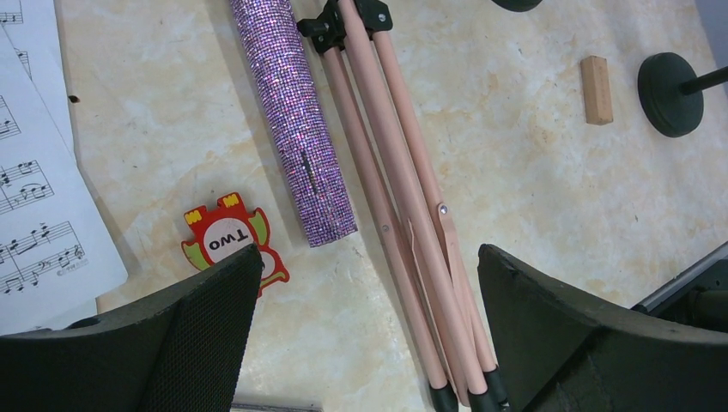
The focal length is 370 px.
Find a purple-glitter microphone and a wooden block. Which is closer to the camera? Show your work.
Purple-glitter microphone: pixel (301, 129), depth: about 24.7 cm
Wooden block: pixel (597, 90), depth: about 40.7 cm
Compare the depths: 24.7 < 40.7
Answer: purple-glitter microphone
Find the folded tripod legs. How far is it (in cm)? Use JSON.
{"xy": [403, 197], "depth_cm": 26.0}
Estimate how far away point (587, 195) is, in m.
0.400
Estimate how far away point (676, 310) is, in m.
0.416
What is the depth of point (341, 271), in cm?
28.4
